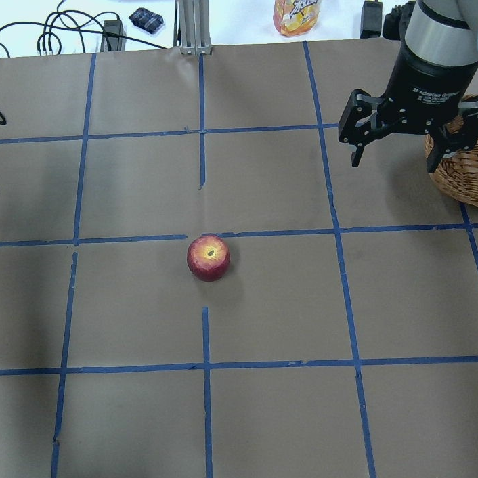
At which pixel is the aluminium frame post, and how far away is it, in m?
(195, 37), 1.024 m
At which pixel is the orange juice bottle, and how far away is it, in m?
(290, 17), 1.141 m
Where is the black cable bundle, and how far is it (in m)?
(78, 22), 1.221 m
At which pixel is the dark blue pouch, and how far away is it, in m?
(151, 22), 1.204 m
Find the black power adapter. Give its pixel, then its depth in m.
(107, 43), 1.159 m
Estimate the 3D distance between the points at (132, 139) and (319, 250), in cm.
44.3
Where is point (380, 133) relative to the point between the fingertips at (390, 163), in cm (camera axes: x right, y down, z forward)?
-3.7, -2.4, -6.1
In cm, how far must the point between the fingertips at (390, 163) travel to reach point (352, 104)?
11.3
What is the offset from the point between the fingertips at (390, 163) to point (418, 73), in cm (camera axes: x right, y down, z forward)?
-3.5, -6.2, -14.6
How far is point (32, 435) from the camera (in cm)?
75.5
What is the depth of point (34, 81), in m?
1.07
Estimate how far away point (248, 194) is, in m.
0.92
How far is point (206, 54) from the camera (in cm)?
105.2
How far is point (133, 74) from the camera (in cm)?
105.3
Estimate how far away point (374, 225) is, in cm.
87.3
